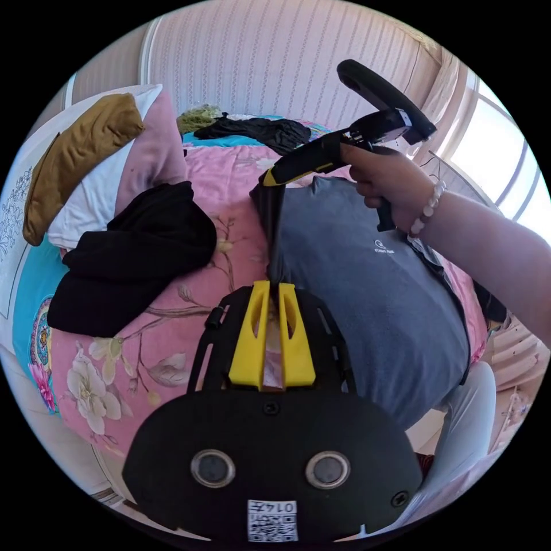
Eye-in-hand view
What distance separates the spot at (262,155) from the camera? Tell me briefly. Maybe 40cm.
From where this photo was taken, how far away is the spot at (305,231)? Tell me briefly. 26cm from the camera.
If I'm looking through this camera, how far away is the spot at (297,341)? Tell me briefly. Somewhere near 8cm.
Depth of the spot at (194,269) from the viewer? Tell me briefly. It's 18cm away.
